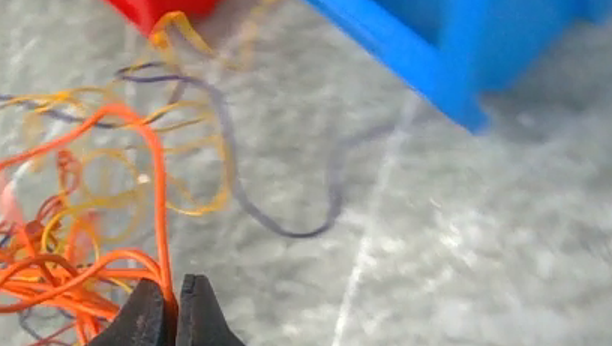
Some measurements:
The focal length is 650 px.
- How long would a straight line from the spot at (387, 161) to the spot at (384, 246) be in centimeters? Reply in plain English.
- Around 3.8 centimetres, point to point.
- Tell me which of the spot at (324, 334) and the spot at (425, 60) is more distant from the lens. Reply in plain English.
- The spot at (324, 334) is further away.
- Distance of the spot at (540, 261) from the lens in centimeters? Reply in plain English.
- Approximately 26.8 centimetres.
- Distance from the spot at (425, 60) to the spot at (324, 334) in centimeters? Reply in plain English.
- Estimated: 13.3 centimetres.
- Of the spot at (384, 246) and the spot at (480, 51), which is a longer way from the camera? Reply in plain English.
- The spot at (384, 246) is the more distant one.
